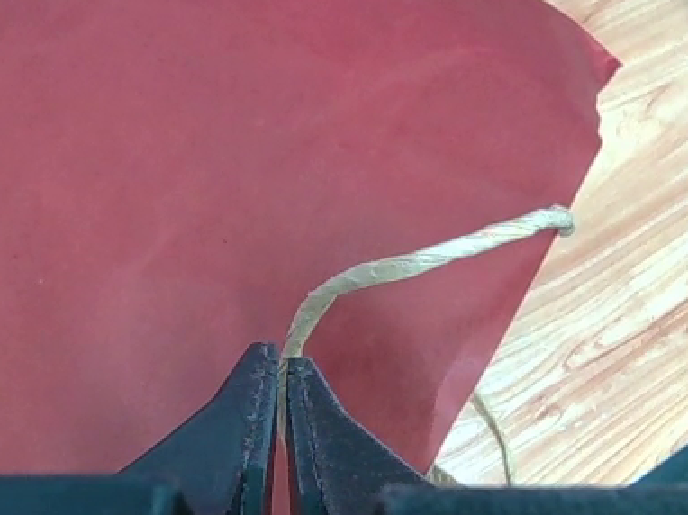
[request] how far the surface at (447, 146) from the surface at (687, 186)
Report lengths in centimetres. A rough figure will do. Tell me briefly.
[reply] Approximately 32 centimeters.
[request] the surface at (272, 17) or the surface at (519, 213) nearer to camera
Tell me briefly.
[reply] The surface at (519, 213) is closest.
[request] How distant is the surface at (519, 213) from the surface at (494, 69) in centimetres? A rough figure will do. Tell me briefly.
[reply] Roughly 5 centimeters in a straight line.
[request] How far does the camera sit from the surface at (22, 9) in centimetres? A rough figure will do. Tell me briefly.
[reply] Depth: 21 centimeters.
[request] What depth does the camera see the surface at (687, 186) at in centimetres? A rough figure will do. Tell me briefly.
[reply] About 45 centimeters from the camera.
